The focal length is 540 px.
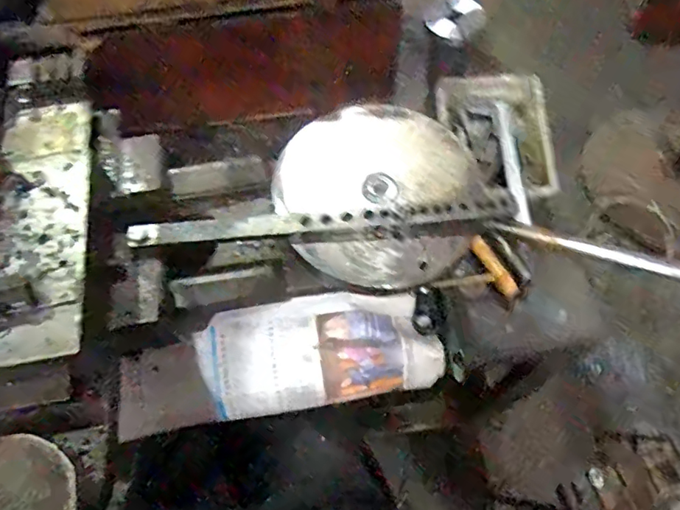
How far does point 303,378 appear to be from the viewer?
545 millimetres

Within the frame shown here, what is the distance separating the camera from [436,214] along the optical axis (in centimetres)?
46.4

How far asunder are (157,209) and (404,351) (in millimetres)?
280

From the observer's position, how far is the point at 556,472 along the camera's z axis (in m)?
0.581

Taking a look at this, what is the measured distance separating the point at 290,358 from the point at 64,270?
23.0cm

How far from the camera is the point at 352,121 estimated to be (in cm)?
52.2

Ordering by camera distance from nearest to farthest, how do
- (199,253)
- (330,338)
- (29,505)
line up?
1. (29,505)
2. (199,253)
3. (330,338)

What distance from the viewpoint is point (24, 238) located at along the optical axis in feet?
1.353

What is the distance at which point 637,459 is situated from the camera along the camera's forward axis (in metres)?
0.583

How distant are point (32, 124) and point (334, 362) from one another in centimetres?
36.6

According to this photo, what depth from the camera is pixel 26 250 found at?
40.5 centimetres

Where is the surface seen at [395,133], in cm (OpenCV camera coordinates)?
(5.4, -11.9, 52.7)

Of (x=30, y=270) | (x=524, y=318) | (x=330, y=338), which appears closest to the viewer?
(x=30, y=270)

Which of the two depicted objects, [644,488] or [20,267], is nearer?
[20,267]

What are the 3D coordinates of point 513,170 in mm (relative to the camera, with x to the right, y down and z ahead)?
(197, -95, 607)

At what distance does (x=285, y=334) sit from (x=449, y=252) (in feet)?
0.621

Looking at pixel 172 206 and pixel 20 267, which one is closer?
pixel 20 267

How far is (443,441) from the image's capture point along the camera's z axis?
58.3 centimetres

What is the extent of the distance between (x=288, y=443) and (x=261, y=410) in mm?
43

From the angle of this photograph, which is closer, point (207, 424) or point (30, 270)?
point (30, 270)

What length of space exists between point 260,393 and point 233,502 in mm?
104

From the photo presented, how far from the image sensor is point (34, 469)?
361 millimetres

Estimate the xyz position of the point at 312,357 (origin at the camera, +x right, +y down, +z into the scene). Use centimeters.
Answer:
(-2.8, 10.3, 54.2)
